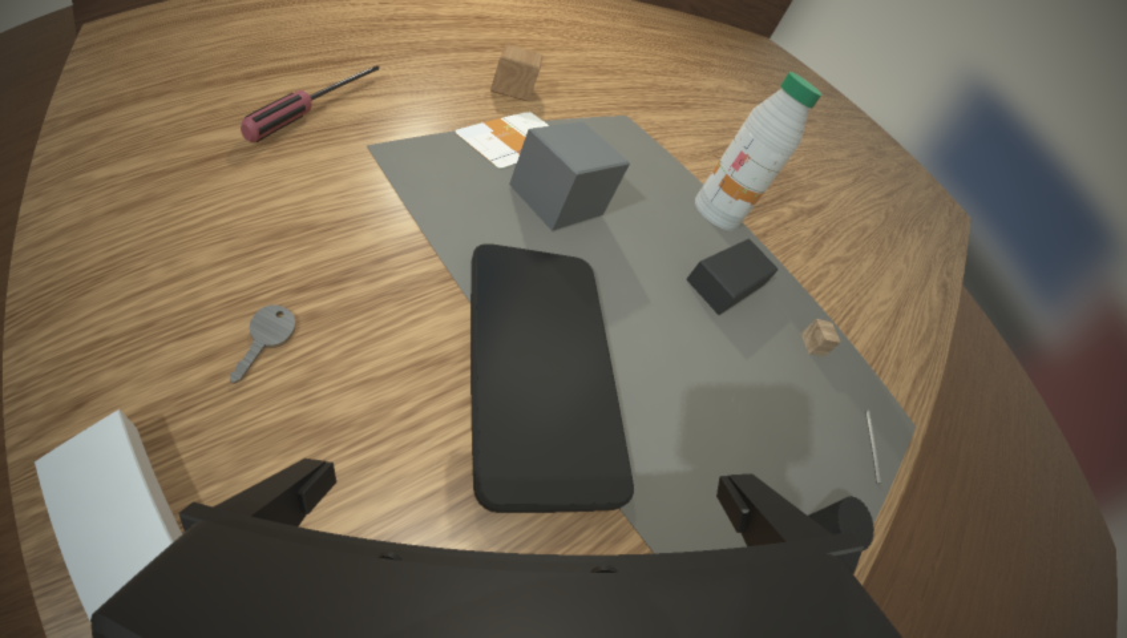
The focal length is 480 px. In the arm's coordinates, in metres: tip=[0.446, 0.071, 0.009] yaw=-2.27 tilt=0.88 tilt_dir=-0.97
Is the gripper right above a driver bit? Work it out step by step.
Driver bit: pixel (873, 447)
Spot straight below the gripper: (470, 543)
Error right in the image ≈ 0.272 m
Error up in the image ≈ 0.071 m
Image right, in the arm's axes = (cos(yaw), sin(yaw)) = (cos(-2.27), sin(-2.27)) = (-0.644, -0.765)
Image up, in the arm's axes = (-sin(yaw), cos(yaw)) = (0.765, -0.644)
Move = error right × image right + error up × image up = 0.272 × (-0.644, -0.765) + 0.071 × (0.765, -0.644) = (-0.121, -0.254) m
Target = tip + move = (0.446, 0.071) + (-0.121, -0.254) = (0.325, -0.183) m
Distance to move = √((-0.121)² + (-0.254)²) = 0.281 m
Lined up (within 0.02 m)? 0.281 ≥ 0.02, so no
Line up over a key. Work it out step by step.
Key: pixel (265, 335)
Spot straight below the gripper: (470, 543)
Error right in the image ≈ -0.109 m
Error up in the image ≈ 0.073 m
Image right, in the arm's axes = (cos(yaw), sin(yaw)) = (cos(-2.27), sin(-2.27)) = (-0.644, -0.765)
Image up, in the arm's axes = (-sin(yaw), cos(yaw)) = (0.765, -0.644)
Move = error right × image right + error up × image up = -0.109 × (-0.644, -0.765) + 0.073 × (0.765, -0.644) = (0.126, 0.036) m
Target = tip + move = (0.446, 0.071) + (0.126, 0.036) = (0.572, 0.107) m
Distance to move = √(0.126² + 0.036²) = 0.131 m
Lined up before the move (within 0.02 m)? 0.131 ≥ 0.02, so no
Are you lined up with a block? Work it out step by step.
Block: pixel (566, 173)
Spot straight below the gripper: (470, 543)
Error right in the image ≈ 0.024 m
Error up in the image ≈ 0.199 m
Image right, in the arm's axes = (cos(yaw), sin(yaw)) = (cos(-2.27), sin(-2.27)) = (-0.644, -0.765)
Image up, in the arm's axes = (-sin(yaw), cos(yaw)) = (0.765, -0.644)
Move = error right × image right + error up × image up = 0.024 × (-0.644, -0.765) + 0.199 × (0.765, -0.644) = (0.137, -0.147) m
Target = tip + move = (0.446, 0.071) + (0.137, -0.147) = (0.583, -0.076) m
Distance to move = √(0.137² + (-0.147)²) = 0.201 m
Lined up (within 0.02 m)? 0.201 ≥ 0.02, so no
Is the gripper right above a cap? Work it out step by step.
Cap: pixel (847, 519)
Spot straight below the gripper: (470, 543)
Error right in the image ≈ 0.186 m
Error up in the image ≈ 0.010 m
Image right, in the arm's axes = (cos(yaw), sin(yaw)) = (cos(-2.27), sin(-2.27)) = (-0.644, -0.765)
Image up, in the arm's axes = (-sin(yaw), cos(yaw)) = (0.765, -0.644)
Move = error right × image right + error up × image up = 0.186 × (-0.644, -0.765) + 0.010 × (0.765, -0.644) = (-0.112, -0.149) m
Target = tip + move = (0.446, 0.071) + (-0.112, -0.149) = (0.334, -0.078) m
Distance to move = √((-0.112)² + (-0.149)²) = 0.186 m
Lined up (within 0.02 m)? 0.186 ≥ 0.02, so no
